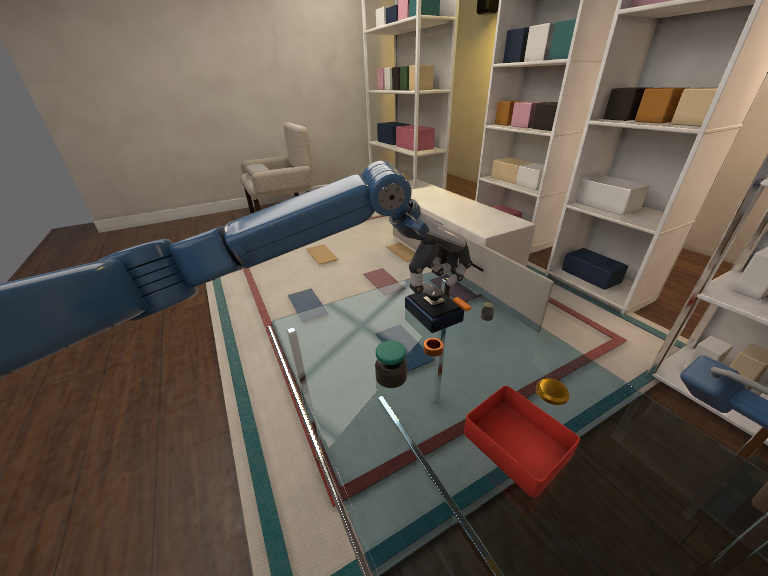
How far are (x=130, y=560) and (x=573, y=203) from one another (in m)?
2.839

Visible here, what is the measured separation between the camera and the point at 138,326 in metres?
2.180

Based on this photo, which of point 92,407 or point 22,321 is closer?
point 22,321

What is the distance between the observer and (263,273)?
270.8 centimetres

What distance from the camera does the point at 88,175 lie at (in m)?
3.405

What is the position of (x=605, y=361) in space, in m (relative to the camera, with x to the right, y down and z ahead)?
(1.186, 0.394, 1.780)

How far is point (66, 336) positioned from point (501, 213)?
2.455 metres

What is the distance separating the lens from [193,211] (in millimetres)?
3963

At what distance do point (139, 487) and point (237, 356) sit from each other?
0.708m

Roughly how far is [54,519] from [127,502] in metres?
0.239

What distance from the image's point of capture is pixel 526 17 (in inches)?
103.37

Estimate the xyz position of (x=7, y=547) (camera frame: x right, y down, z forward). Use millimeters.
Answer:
(-1293, 891, 1141)

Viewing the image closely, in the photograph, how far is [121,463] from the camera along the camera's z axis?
1386 millimetres

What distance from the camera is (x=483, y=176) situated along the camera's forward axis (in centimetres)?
316.3

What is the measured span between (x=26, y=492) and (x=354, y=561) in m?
1.324

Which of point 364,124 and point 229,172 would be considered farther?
point 364,124

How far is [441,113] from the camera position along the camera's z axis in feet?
12.028

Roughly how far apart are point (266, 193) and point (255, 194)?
10.7cm

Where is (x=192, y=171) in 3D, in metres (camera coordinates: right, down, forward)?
(-2.200, -1.338, 3.817)

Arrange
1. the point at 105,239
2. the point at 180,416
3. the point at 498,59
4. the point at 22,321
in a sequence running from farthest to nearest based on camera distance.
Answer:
the point at 105,239 > the point at 498,59 > the point at 180,416 > the point at 22,321

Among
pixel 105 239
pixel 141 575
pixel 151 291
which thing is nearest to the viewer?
pixel 151 291

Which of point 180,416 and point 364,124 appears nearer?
point 180,416

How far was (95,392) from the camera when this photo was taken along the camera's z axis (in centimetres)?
171.5
